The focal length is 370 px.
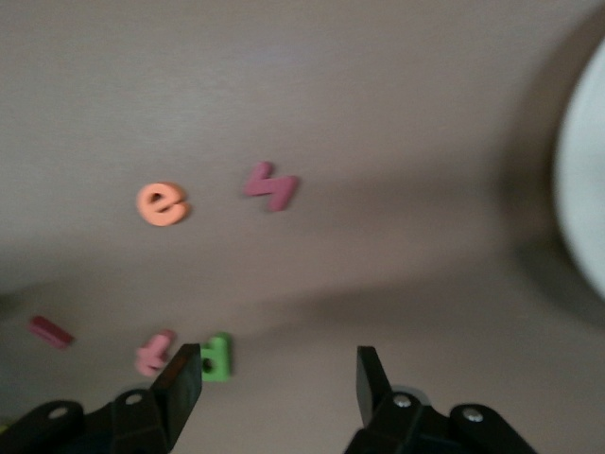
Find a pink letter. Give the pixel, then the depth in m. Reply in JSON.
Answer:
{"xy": [155, 352], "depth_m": 0.236}

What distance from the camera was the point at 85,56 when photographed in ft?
0.680

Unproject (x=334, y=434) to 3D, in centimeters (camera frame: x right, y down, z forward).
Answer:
(2.0, 14.1, 24.8)

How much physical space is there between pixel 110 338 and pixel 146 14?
20.3 cm

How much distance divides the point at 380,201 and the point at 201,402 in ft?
0.599

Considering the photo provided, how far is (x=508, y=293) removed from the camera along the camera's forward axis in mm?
215

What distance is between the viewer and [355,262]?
22.0 centimetres

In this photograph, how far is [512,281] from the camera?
21.3 cm

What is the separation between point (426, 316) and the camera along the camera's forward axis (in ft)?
0.734

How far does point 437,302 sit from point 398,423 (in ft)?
0.435

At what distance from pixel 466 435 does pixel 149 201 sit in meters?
0.193

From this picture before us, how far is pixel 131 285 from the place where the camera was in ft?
0.775

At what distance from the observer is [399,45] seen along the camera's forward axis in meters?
0.192

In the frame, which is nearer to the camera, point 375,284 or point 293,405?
point 375,284

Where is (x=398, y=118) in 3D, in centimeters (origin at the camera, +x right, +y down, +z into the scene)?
(5.1, -6.0, 20.0)

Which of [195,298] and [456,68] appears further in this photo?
[195,298]

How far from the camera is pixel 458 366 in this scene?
22.9 centimetres
